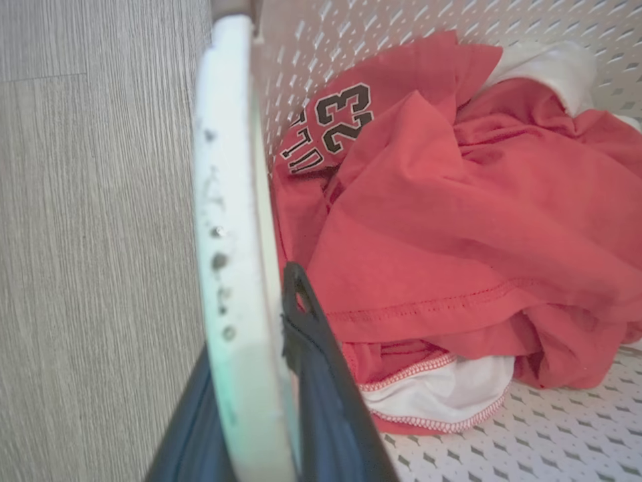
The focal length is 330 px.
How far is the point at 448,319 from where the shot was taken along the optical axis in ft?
0.515

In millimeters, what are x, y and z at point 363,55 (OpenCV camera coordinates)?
(21, -93, 163)

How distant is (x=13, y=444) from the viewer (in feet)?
0.744

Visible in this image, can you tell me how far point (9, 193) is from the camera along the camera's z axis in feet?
0.742

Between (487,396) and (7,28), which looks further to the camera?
(7,28)

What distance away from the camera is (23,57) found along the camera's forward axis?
0.230 m

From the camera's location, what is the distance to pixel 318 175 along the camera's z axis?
189mm

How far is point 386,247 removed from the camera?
151 mm

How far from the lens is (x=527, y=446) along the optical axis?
0.171m

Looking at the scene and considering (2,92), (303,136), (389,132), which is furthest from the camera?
(2,92)

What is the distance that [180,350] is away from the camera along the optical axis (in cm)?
25.5

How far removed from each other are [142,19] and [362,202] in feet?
0.871

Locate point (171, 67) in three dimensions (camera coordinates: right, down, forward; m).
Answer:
(-0.126, -0.148, 0.257)

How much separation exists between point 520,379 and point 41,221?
1.157 feet

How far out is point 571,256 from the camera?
0.500 ft

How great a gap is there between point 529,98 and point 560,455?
0.183 m

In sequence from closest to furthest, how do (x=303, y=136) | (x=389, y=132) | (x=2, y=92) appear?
(x=389, y=132)
(x=303, y=136)
(x=2, y=92)

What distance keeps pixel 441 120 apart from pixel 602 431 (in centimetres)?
17.9

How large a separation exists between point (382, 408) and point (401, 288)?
6.1cm

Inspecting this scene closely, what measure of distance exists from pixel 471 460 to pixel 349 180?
147 millimetres

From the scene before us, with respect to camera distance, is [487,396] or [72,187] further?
[72,187]

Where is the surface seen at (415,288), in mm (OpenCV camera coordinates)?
(42, 22, 155)
